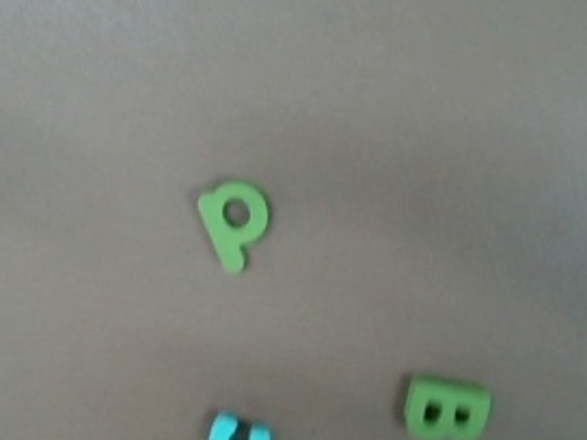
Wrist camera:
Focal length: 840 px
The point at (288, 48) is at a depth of 12.6 in.
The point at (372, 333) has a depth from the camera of 13.5 in.
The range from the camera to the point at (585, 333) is 13.6 in.
